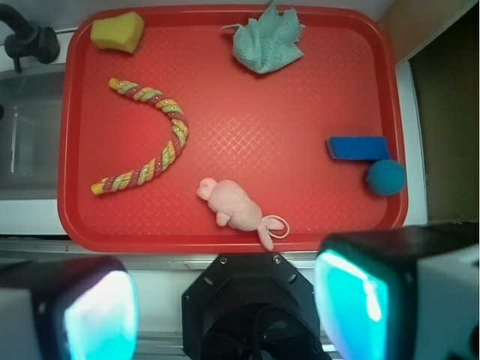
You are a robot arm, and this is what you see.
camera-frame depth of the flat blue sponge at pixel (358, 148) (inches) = 11.4
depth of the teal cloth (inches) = 11.6
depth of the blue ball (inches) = 10.8
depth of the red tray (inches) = 12.0
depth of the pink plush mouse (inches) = 10.5
